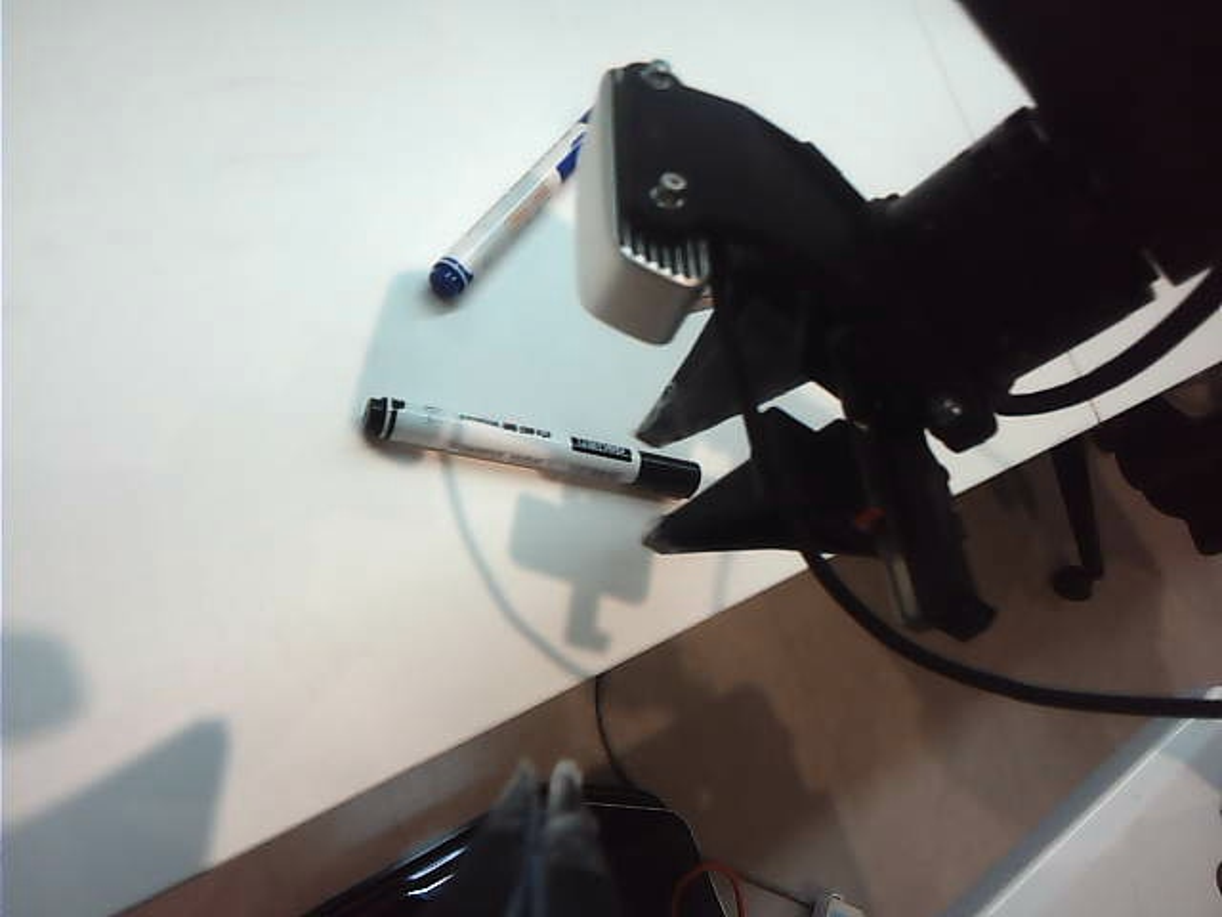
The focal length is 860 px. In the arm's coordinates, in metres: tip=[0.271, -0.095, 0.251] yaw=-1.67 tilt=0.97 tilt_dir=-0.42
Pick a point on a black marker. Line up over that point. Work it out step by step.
Black marker: pixel (526, 446)
Where the gripper would land: (299, 811)
Gap right in the picture ~ 0.062 m
Gap up in the picture ~ 0.137 m
Picture right, in the arm's axes = (cos(yaw), sin(yaw)) = (cos(-1.67), sin(-1.67)) = (-0.099, -0.995)
Picture up, in the arm's axes = (-sin(yaw), cos(yaw)) = (0.995, -0.099)
Move = gap right * picture right + gap up * picture up = 0.062 * (-0.099, -0.995) + 0.137 * (0.995, -0.099) = (0.130, -0.075) m
Goal = tip + move = (0.271, -0.095) + (0.130, -0.075) = (0.401, -0.170) m
Distance to move = sqrt(0.130**2 + (-0.075)**2) = 0.150 m
Lined up already (within 0.02 m)? 0.150 >= 0.02, so no
